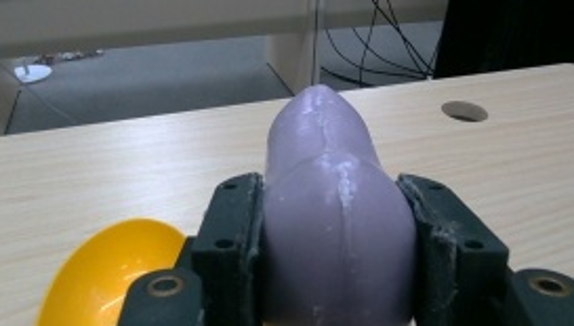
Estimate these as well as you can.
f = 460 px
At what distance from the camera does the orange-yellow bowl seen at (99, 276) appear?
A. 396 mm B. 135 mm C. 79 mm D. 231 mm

D

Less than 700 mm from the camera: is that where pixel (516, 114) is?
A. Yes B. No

A

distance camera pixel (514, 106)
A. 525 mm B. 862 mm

A

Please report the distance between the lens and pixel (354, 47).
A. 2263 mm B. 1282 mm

A

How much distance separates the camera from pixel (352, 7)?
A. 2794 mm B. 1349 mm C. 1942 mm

C

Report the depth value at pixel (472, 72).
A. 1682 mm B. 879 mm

A

